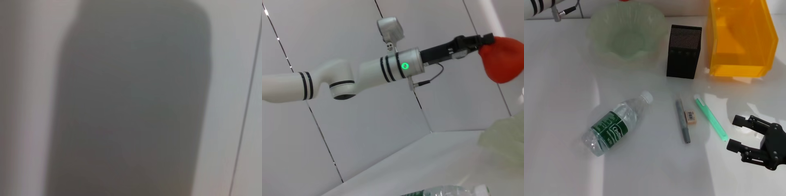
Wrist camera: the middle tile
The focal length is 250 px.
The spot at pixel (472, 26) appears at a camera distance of 67.1 cm.
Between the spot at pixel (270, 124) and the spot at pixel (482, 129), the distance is 68.5 cm.
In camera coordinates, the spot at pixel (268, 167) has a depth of 79.7 cm.
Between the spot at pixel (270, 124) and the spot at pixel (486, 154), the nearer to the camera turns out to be the spot at pixel (486, 154).
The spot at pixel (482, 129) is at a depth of 79.4 cm.
